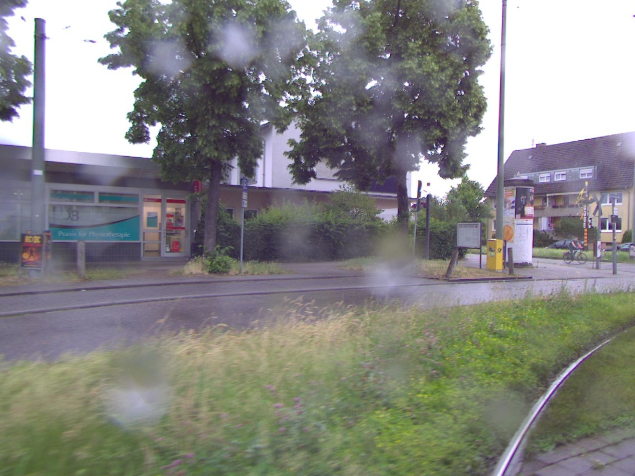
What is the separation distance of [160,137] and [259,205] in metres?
11.8

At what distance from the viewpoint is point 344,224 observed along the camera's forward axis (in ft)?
75.4

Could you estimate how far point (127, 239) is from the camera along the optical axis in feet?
62.0

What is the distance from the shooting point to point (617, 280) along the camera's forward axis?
10.7 m

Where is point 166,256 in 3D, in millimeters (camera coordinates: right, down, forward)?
(-6295, 743, 19739)

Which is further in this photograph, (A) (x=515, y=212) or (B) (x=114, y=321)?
(A) (x=515, y=212)

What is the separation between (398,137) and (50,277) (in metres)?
13.1

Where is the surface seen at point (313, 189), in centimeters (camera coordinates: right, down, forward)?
(-24, -265, 2673)

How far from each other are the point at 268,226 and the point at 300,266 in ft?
13.6

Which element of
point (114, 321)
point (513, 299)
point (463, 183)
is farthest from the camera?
point (463, 183)

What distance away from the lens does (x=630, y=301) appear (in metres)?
9.59

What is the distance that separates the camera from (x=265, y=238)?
822 inches

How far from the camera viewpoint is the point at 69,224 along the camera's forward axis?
18003 millimetres

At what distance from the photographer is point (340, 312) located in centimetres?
650

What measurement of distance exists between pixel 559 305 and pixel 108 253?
1621 centimetres

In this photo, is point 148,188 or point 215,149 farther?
point 148,188

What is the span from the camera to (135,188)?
62.8 feet

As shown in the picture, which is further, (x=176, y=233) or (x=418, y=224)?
(x=418, y=224)

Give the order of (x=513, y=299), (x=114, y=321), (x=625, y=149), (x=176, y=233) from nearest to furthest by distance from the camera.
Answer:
(x=513, y=299) → (x=114, y=321) → (x=176, y=233) → (x=625, y=149)

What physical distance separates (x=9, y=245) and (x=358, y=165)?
1390 cm

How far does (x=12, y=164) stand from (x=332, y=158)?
11822 mm

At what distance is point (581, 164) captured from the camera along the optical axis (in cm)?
5382

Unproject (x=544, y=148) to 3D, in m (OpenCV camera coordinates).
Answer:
(30.09, -11.43, 62.37)
